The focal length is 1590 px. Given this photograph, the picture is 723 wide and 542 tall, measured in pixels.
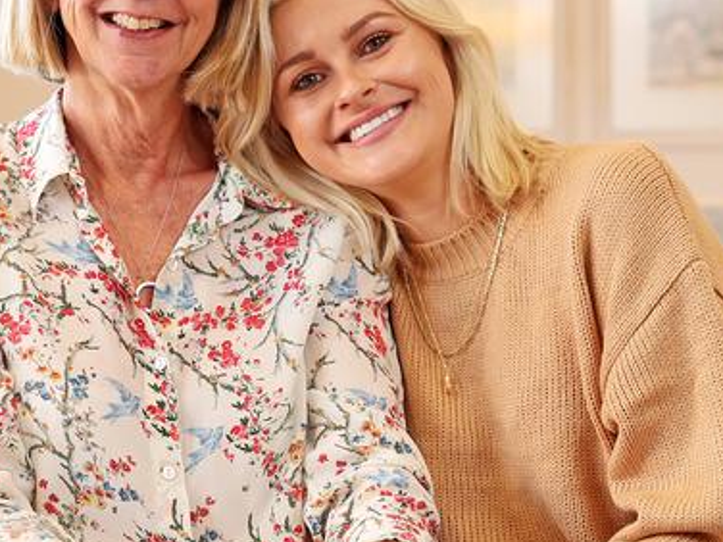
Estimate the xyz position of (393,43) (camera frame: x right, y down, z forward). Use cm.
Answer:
(4, -26, 178)

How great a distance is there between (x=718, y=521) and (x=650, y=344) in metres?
0.18

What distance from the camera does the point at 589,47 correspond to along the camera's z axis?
5.58 metres

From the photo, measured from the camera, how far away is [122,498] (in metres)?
1.64

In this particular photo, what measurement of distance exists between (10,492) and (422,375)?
0.47 meters

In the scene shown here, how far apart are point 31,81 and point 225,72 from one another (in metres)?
3.75

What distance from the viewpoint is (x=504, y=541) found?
5.58 ft

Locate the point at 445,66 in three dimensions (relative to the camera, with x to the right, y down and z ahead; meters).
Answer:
(0.10, -0.23, 1.82)

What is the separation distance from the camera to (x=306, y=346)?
1764mm

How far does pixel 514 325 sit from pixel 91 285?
0.45m

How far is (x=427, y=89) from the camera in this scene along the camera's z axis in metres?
1.77

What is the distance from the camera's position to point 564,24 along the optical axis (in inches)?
219

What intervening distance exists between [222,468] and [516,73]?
401cm

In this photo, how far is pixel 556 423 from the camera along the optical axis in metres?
1.65

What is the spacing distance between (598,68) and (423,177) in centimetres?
389

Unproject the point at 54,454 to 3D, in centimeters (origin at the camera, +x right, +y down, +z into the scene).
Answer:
(-31, 19, 162)

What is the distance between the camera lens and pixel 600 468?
1.66m

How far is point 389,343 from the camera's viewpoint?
5.89 feet
